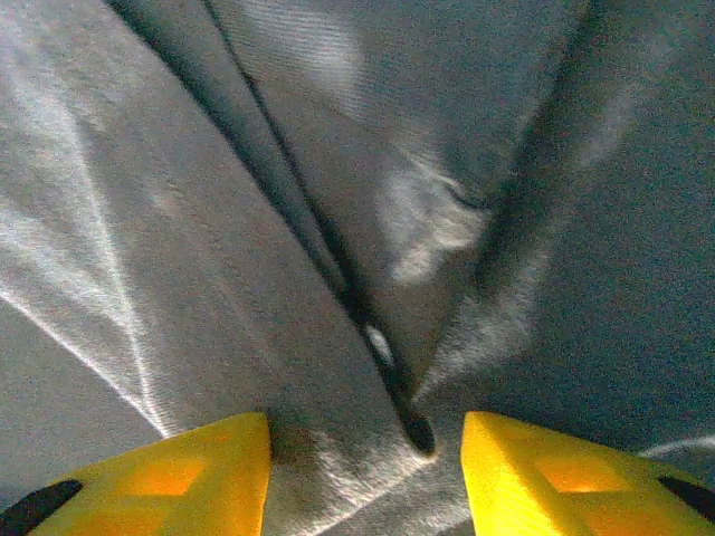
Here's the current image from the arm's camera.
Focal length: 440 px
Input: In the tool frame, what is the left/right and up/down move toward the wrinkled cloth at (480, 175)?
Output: Right 2.0 centimetres, up 5.4 centimetres.
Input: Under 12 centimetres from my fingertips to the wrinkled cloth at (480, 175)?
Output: Yes.
